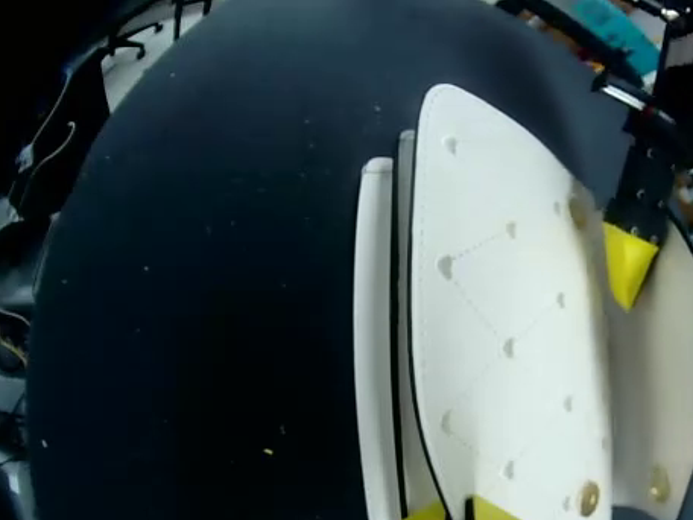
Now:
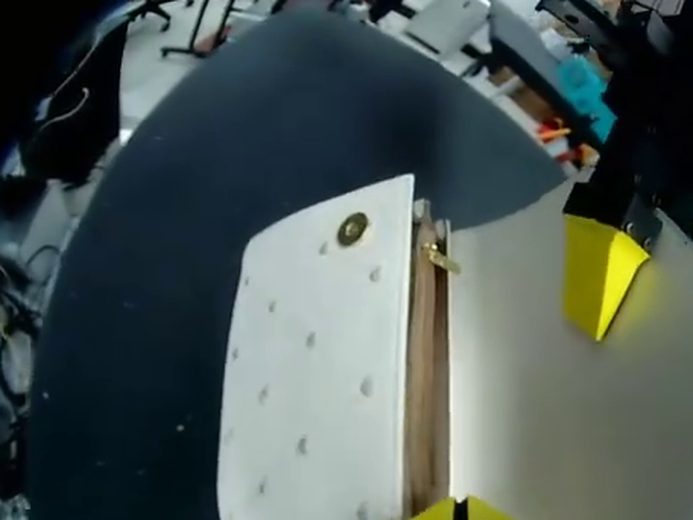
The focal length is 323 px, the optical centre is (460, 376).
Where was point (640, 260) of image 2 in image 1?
moved
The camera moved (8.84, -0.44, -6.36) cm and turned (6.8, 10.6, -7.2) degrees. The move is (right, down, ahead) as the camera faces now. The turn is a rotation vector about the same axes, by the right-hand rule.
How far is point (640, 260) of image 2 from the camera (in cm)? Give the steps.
In image 1: it moved, so can't triangulate
Depth ≈ 9.1 cm
